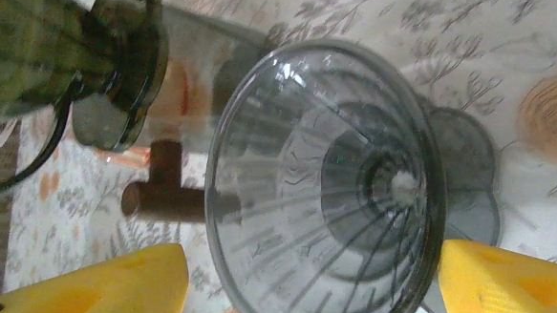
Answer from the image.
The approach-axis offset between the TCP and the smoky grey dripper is 6.9 cm.
